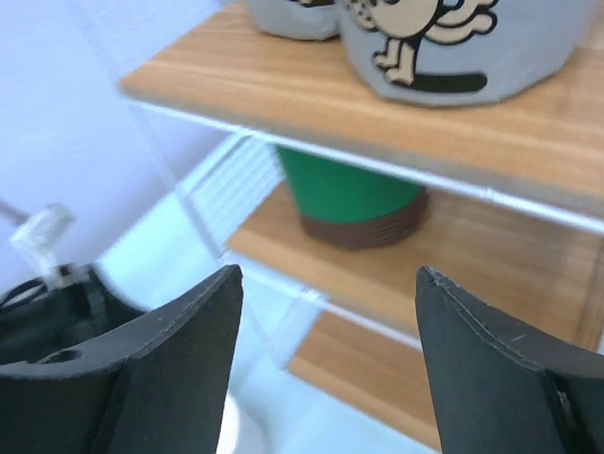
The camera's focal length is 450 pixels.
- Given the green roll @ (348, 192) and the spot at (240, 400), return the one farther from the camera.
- The spot at (240, 400).
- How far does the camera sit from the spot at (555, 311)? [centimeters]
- Approx. 27.9 cm.
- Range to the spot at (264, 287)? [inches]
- Approx. 26.0 in.
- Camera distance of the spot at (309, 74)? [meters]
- Approx. 0.226 m.
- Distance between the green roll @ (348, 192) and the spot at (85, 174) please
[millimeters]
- Approx. 612 mm.
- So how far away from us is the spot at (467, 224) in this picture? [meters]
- Approx. 0.343 m.
